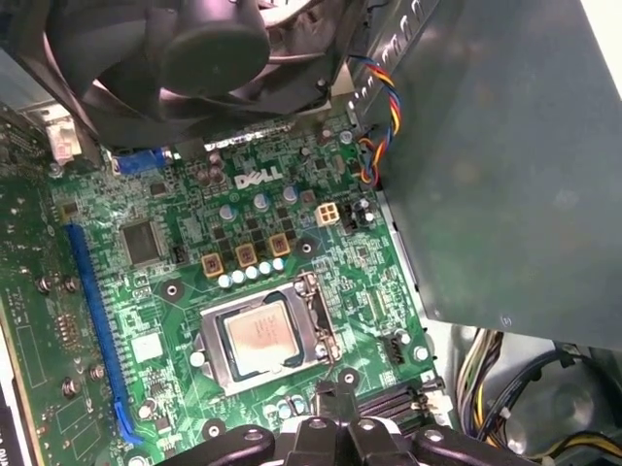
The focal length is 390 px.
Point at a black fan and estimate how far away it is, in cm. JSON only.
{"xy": [160, 72], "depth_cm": 11.3}
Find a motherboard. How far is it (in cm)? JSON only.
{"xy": [234, 267], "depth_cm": 20.8}
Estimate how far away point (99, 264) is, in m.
0.198
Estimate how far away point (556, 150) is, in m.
0.110
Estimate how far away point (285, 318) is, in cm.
20.2
